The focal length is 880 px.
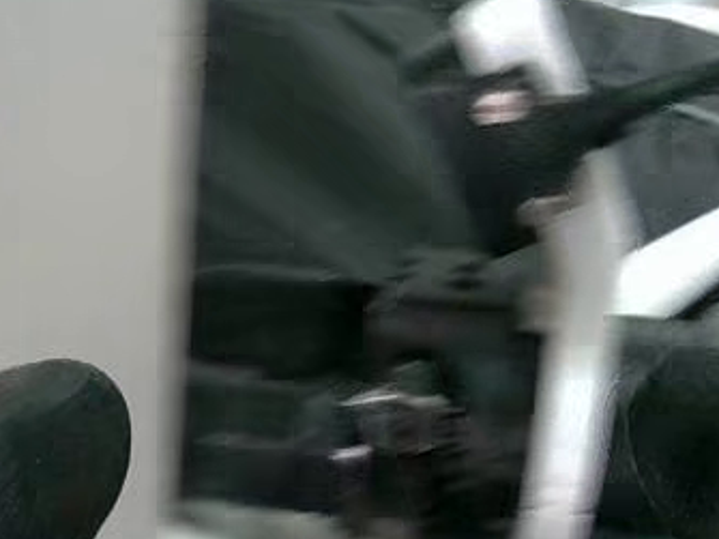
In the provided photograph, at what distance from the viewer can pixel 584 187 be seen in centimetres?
15.6

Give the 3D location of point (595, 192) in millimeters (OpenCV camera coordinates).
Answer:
(41, -13, 157)

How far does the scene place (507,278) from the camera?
0.166m

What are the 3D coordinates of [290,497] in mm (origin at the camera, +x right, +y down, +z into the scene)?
(-13, 44, 167)

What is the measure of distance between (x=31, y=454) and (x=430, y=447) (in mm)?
100

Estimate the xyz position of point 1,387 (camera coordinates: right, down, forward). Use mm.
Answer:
(-34, 11, 80)

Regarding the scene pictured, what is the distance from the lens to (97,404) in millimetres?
89

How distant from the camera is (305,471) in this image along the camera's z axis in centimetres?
16.4

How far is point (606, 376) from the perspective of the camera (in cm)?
16.6

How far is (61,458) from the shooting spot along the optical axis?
0.259ft

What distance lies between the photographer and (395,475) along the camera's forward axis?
0.539 feet

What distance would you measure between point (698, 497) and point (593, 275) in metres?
0.075

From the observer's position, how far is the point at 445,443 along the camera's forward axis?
0.164 metres

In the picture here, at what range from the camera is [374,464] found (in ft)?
0.533
